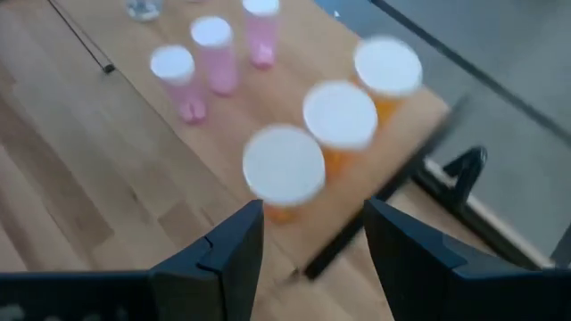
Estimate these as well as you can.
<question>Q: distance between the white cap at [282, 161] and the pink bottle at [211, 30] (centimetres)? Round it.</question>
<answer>about 11 cm</answer>
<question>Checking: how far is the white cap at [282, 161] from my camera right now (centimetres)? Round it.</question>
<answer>about 16 cm</answer>
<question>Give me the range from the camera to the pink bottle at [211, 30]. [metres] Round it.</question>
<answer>about 0.20 m</answer>
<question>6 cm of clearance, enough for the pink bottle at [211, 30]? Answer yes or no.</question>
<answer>yes</answer>
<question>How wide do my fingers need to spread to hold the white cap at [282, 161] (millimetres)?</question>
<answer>about 44 mm</answer>
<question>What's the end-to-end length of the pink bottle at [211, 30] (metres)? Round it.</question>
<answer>about 0.06 m</answer>
